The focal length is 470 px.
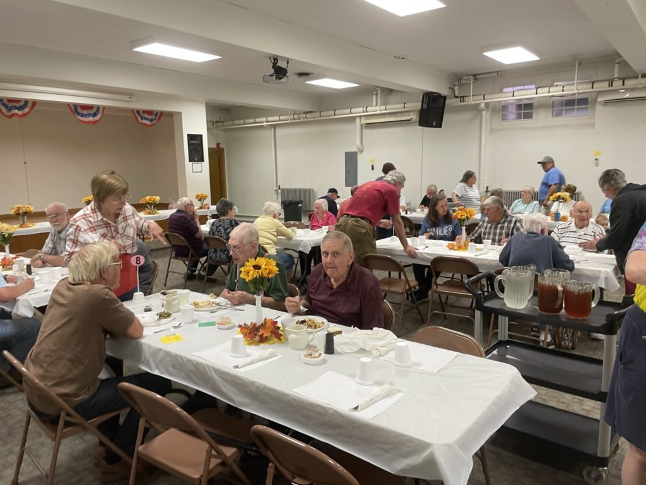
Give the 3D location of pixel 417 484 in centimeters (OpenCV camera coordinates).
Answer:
(43, 111, 216)

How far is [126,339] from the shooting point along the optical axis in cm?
252

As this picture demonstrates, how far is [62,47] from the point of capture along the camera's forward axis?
6.20 m

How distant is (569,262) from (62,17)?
5533 millimetres

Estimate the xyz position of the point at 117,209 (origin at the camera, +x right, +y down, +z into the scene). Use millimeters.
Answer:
(-1431, -231, 3271)

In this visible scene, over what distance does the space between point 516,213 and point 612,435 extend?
5.74 meters

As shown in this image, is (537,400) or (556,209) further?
(556,209)

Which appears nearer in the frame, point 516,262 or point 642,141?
point 516,262

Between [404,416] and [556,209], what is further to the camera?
[556,209]

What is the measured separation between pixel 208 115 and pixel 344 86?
5.27 meters

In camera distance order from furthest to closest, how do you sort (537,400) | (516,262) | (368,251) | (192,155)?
(192,155), (368,251), (516,262), (537,400)

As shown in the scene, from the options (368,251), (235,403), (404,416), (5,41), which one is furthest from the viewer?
(5,41)

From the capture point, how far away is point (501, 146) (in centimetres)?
967

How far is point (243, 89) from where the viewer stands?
424 inches

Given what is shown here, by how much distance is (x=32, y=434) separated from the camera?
3.06 metres

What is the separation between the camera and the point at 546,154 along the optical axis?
9.16m

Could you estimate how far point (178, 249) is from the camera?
6.63 metres

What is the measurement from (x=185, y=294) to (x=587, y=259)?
11.5 ft

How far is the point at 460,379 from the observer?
1.94 meters

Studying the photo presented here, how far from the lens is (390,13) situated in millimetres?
5656

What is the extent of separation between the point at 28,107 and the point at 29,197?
10.1 ft

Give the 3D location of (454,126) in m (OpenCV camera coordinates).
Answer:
(2.88, -2.53, 10.27)

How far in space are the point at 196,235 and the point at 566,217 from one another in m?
5.13
